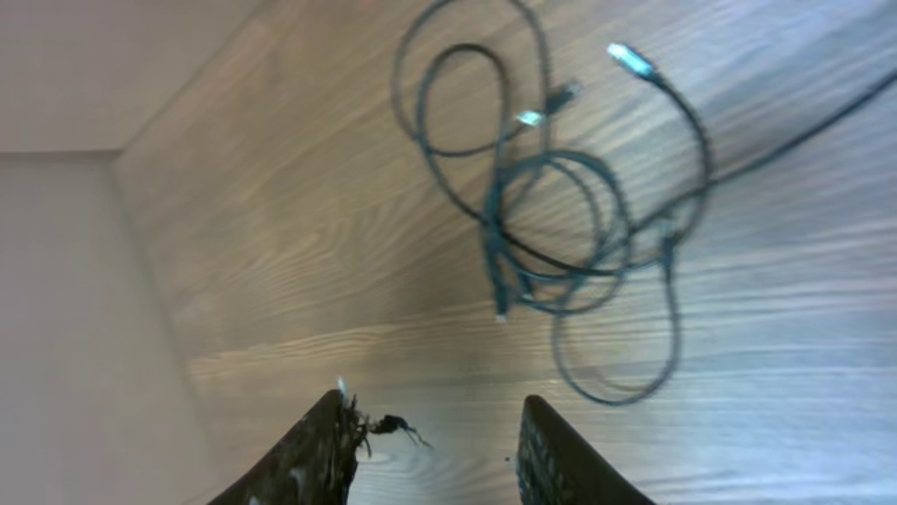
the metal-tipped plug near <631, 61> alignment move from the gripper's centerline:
right: 127 mm; up: 60 mm
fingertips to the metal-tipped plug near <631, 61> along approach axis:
268 mm
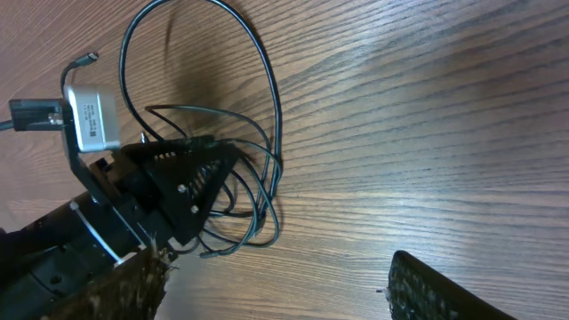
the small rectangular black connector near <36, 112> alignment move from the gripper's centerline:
left: 143 mm; up: 26 mm
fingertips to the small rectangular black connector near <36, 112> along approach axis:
89 mm
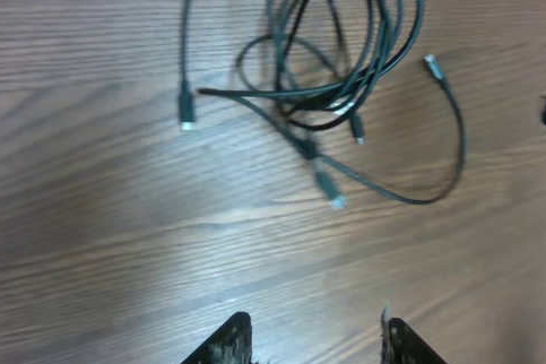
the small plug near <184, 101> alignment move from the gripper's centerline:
left: 114 mm; up: 15 mm
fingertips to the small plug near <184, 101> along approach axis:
238 mm
